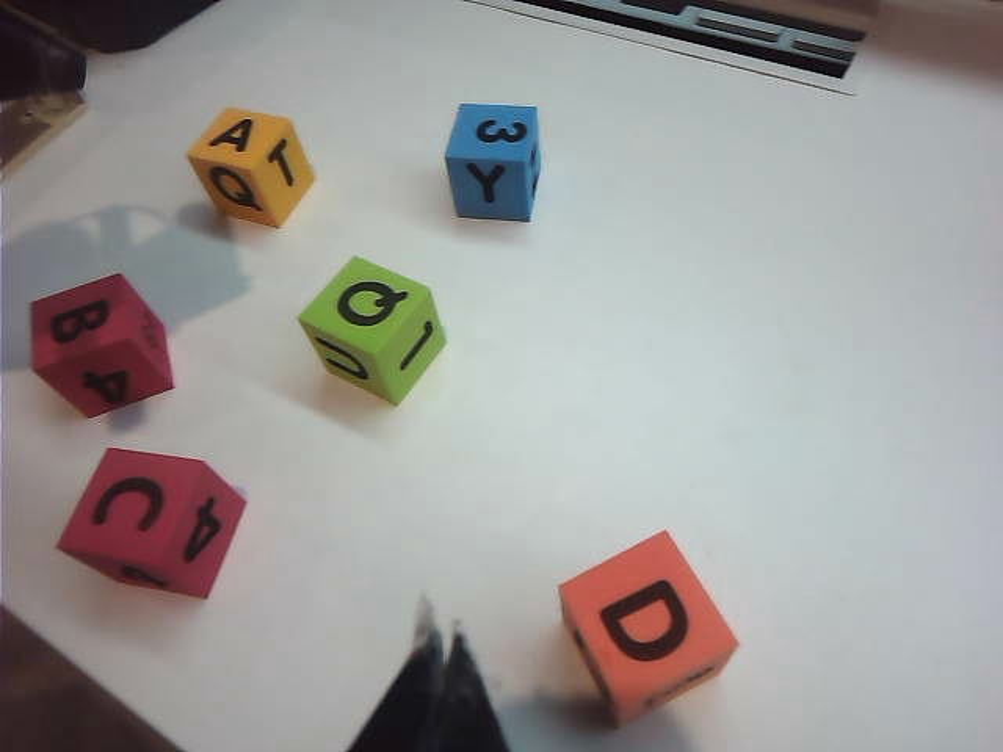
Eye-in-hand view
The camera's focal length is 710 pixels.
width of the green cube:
70mm.
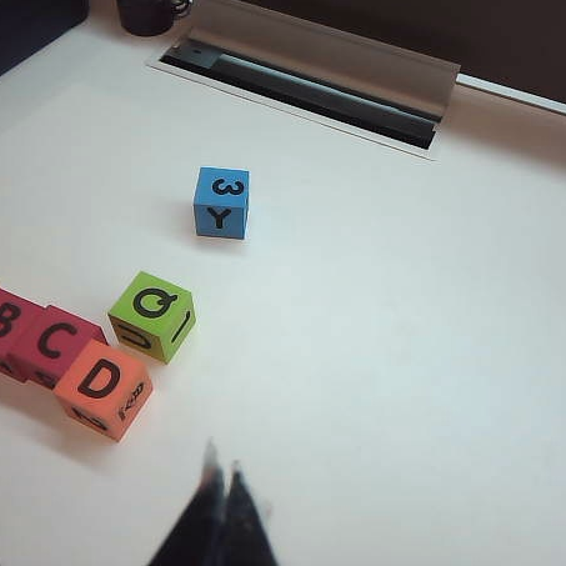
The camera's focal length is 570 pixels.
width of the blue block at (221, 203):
53mm.
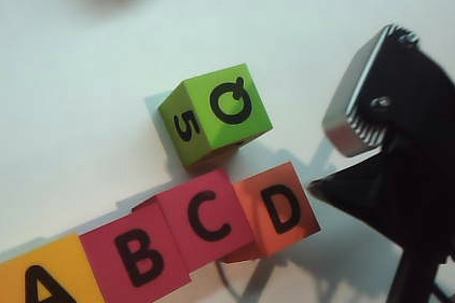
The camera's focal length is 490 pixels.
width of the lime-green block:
49mm.
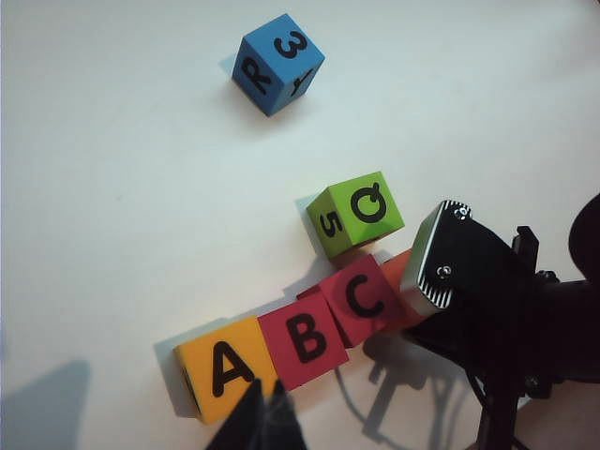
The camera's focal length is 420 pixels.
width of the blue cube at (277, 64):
73mm.
